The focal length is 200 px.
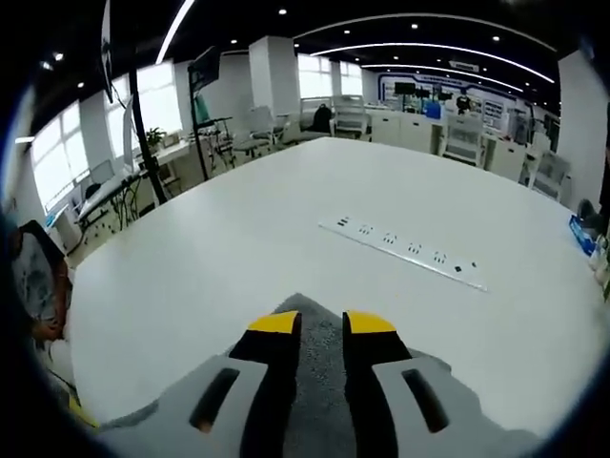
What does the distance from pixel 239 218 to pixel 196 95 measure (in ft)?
5.26

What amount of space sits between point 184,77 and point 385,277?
16.383 feet

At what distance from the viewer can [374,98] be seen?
249.77 inches

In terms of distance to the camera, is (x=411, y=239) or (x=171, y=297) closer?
(x=171, y=297)

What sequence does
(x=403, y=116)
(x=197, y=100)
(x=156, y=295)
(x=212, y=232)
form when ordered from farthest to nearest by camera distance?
(x=403, y=116), (x=197, y=100), (x=212, y=232), (x=156, y=295)

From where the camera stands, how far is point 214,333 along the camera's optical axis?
0.18m

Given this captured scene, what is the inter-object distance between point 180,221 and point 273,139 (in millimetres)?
2948

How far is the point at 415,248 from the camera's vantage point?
27.5cm

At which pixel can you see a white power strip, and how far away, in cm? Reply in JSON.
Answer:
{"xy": [400, 250], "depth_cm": 27.5}

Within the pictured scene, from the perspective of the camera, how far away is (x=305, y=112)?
256.0 centimetres

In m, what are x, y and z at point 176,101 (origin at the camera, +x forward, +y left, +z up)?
(2.913, 2.902, 2.549)

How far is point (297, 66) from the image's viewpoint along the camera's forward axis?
13.778ft

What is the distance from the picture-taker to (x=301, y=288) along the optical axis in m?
0.24

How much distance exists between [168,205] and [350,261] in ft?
1.72

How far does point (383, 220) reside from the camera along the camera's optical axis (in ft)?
1.11

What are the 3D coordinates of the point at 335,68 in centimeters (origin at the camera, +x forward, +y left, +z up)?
(511.4, -68.9, 502.0)

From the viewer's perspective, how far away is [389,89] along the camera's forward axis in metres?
5.93

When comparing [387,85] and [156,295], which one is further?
[387,85]
